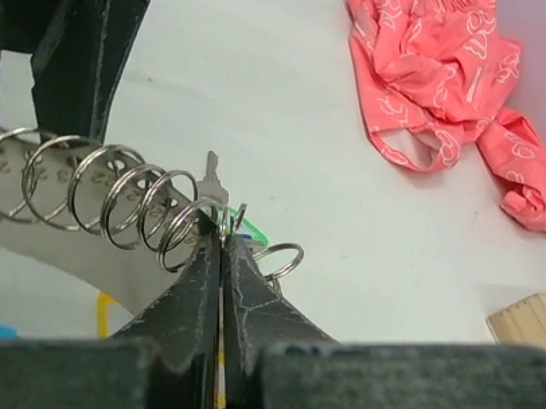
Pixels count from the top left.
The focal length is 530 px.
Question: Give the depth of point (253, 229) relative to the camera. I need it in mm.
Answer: 350 mm

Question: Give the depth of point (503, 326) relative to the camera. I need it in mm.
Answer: 457 mm

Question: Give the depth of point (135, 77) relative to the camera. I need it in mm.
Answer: 379 mm

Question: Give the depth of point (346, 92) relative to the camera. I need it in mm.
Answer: 565 mm

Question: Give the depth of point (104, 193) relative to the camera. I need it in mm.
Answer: 132 mm

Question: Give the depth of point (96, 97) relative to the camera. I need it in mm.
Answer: 156 mm

